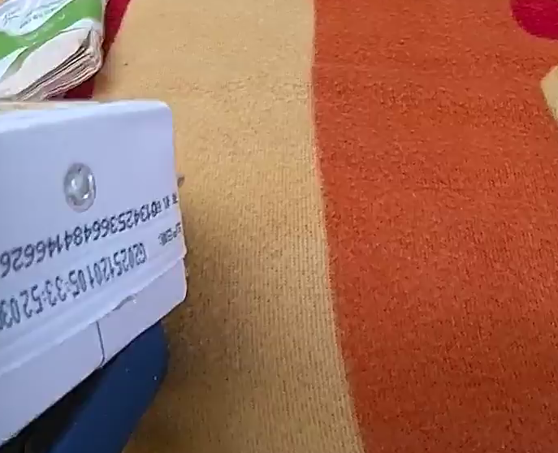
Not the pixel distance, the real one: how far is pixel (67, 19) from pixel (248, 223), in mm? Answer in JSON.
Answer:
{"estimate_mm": 115}
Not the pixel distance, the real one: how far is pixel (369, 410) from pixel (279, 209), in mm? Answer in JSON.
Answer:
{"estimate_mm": 56}
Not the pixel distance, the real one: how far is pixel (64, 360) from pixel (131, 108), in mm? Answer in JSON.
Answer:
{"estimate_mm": 42}
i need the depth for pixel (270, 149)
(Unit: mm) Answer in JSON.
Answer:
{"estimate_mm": 143}
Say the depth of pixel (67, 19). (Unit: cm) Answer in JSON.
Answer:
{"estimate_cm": 17.0}
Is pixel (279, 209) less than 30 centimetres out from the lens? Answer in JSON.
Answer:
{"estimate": true}
